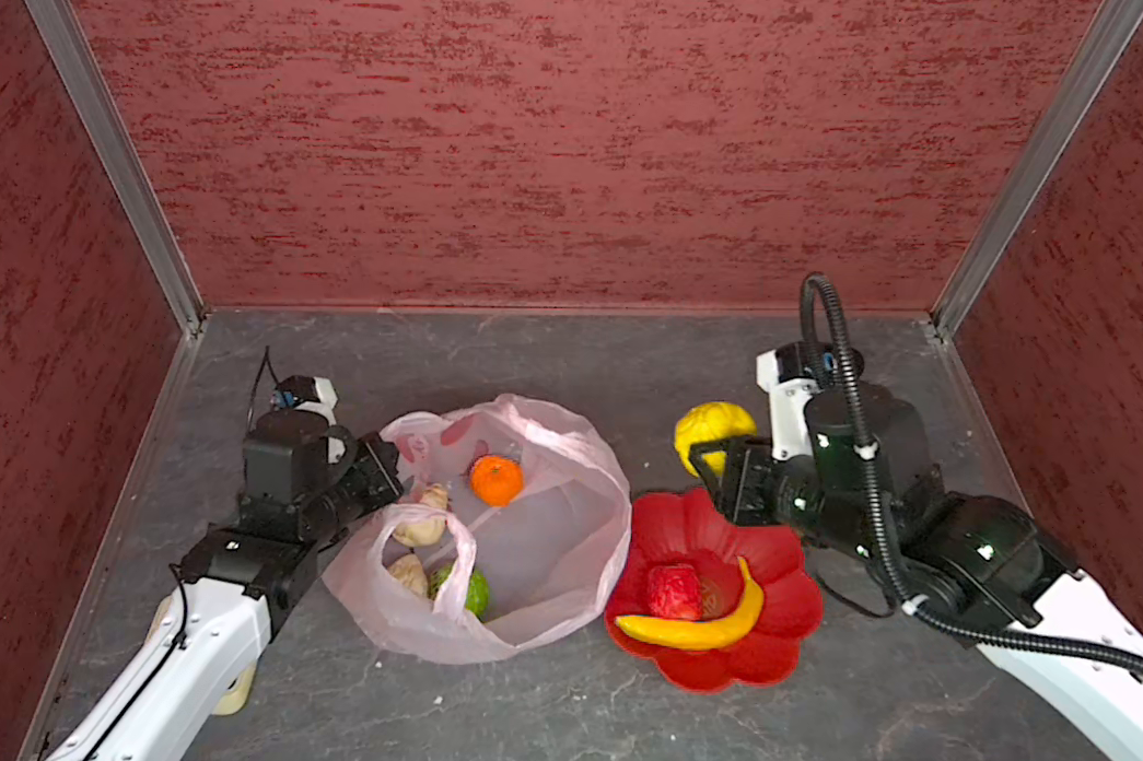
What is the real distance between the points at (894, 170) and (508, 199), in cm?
52.6
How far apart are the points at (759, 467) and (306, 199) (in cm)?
77.2
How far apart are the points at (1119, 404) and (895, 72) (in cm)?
47.2
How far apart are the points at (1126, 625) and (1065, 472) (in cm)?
65.5
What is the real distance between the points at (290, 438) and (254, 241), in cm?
65.2
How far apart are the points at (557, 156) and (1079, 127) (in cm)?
65.3
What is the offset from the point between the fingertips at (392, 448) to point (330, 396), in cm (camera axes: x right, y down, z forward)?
-4.6, -5.6, -7.3
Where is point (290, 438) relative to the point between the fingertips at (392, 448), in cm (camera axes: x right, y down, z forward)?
-3.9, -2.5, -22.3
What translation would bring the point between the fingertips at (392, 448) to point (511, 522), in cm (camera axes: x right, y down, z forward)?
12.1, 10.7, 17.5
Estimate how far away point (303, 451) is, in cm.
62.5
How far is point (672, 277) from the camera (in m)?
1.22
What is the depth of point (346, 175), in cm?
107.3
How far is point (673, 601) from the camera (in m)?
0.88
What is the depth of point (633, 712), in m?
0.86
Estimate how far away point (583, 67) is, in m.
0.95
